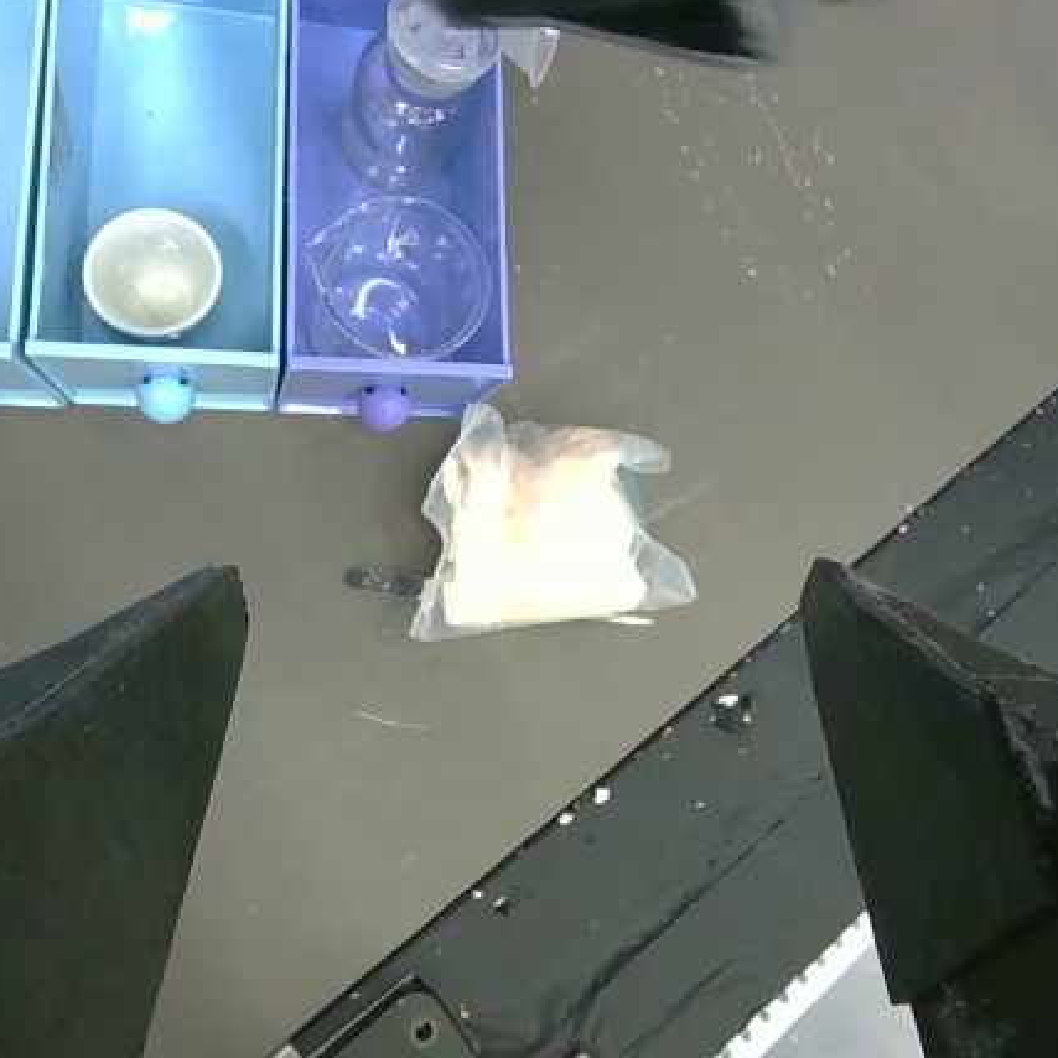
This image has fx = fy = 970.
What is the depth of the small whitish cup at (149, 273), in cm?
31.6
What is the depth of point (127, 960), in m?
0.11
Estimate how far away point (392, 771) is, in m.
0.37
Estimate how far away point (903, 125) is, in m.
0.48
